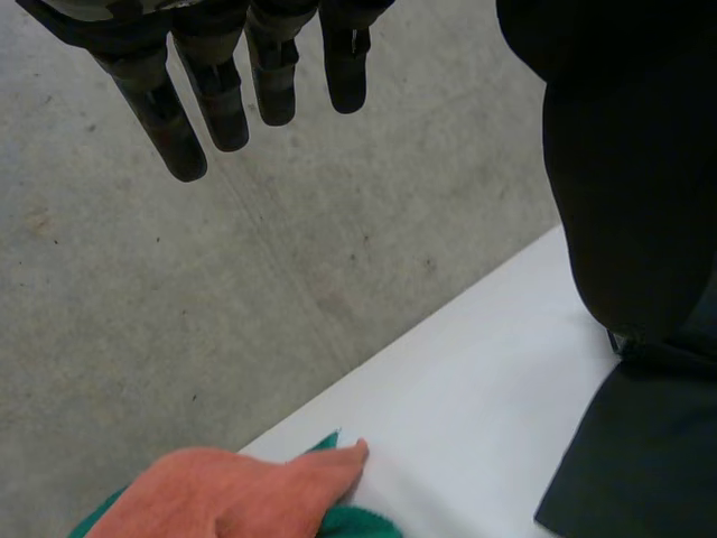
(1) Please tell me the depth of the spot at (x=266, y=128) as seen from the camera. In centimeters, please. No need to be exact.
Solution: 67
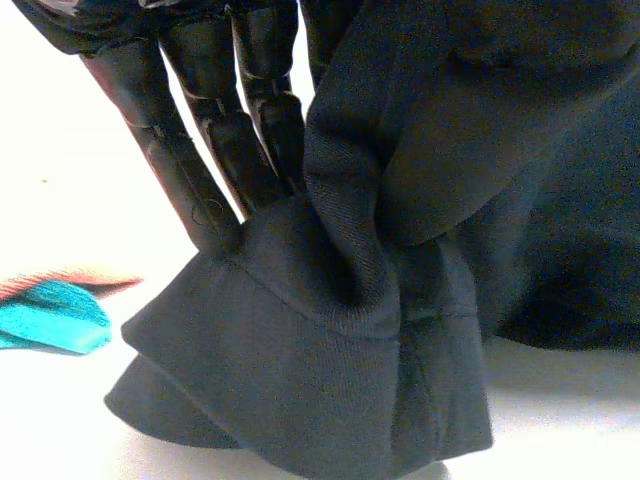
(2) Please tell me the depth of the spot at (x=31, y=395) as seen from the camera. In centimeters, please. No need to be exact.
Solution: 17
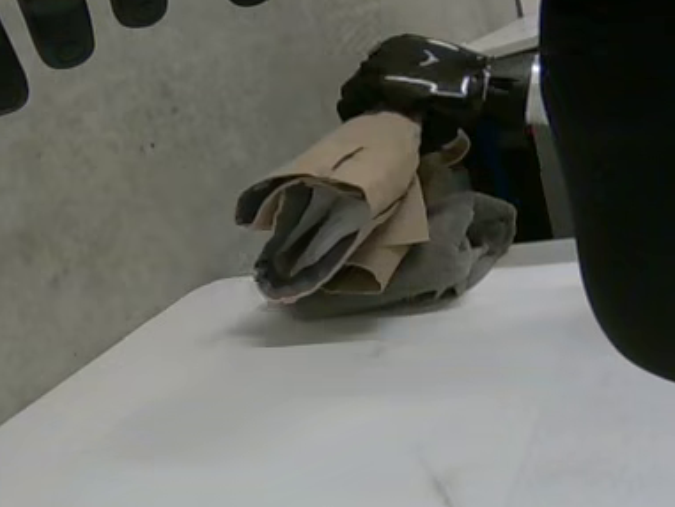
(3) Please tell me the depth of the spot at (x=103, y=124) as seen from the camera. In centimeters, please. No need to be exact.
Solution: 87
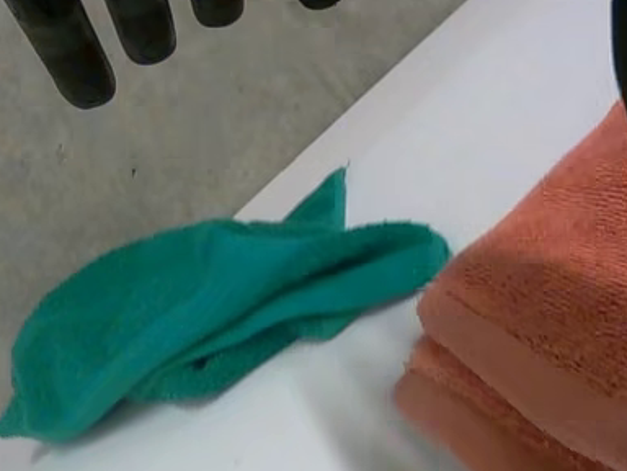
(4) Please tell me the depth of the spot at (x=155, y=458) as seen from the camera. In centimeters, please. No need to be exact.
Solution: 34
